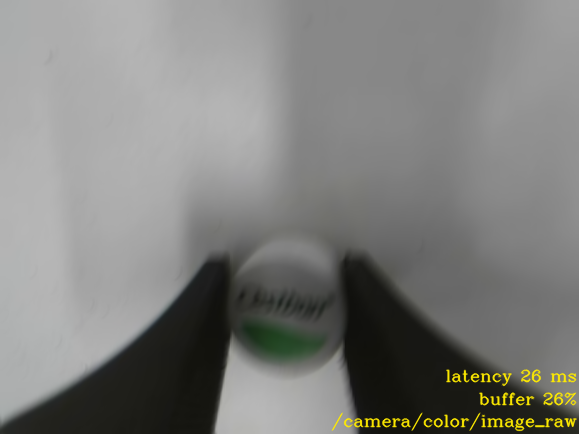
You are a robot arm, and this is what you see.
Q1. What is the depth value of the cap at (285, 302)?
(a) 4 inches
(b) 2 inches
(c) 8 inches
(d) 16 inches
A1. a

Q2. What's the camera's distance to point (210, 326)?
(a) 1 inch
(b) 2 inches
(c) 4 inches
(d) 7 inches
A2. c

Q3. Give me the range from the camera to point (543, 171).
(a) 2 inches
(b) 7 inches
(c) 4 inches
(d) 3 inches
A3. c

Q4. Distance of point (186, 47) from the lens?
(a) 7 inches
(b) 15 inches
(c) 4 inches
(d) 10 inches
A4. c

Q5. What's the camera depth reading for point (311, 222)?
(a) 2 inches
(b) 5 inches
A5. b

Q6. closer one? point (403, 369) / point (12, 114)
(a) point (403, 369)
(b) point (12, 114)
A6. a

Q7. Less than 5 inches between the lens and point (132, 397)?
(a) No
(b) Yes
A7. b

